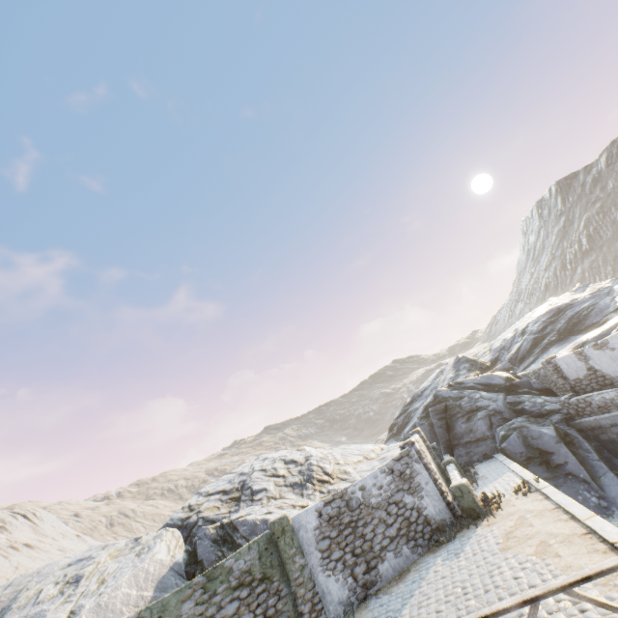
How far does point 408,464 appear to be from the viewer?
12.2 meters

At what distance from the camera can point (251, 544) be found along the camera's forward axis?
9.91 metres

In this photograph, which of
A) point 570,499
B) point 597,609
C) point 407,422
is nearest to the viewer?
point 597,609

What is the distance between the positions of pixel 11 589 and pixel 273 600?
1240 cm

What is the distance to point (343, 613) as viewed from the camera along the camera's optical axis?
9359 millimetres

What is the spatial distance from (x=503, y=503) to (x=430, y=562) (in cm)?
362

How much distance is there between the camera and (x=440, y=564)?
942cm

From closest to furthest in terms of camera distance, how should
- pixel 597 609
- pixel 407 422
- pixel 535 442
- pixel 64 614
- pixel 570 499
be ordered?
1. pixel 597 609
2. pixel 570 499
3. pixel 64 614
4. pixel 535 442
5. pixel 407 422

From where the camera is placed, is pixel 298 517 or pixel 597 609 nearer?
pixel 597 609

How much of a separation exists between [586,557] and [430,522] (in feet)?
18.2

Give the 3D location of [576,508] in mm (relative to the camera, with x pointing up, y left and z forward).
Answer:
(-5299, -7120, 8211)

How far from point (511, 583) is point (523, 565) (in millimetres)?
673

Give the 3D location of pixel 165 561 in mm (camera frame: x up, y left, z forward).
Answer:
(-9870, 5605, 12078)

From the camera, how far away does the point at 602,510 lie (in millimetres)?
13781

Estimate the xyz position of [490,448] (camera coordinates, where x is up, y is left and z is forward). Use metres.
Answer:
(-8.09, -10.50, 17.92)

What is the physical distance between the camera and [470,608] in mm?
6891

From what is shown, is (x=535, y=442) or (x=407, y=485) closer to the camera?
(x=407, y=485)

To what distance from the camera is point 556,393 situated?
61.6 ft

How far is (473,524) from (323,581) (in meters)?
5.50

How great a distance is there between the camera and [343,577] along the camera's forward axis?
991 cm

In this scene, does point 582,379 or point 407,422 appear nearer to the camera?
point 582,379

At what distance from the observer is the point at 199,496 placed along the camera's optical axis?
19.8 metres

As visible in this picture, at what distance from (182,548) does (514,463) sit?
1557 cm
